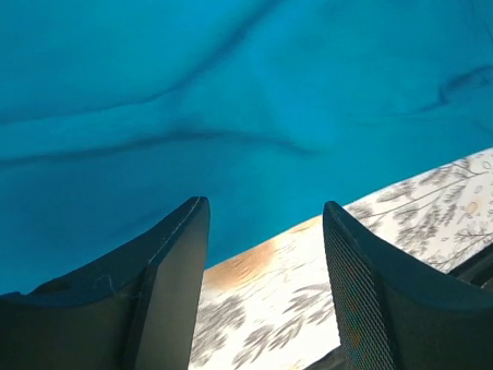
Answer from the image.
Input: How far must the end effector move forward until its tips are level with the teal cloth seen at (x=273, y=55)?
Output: Around 5.6 centimetres.
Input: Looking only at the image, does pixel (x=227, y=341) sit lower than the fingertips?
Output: Yep.
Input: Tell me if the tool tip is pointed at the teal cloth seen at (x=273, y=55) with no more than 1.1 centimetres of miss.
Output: Nope.
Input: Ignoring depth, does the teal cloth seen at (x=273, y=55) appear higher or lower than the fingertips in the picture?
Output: Higher.
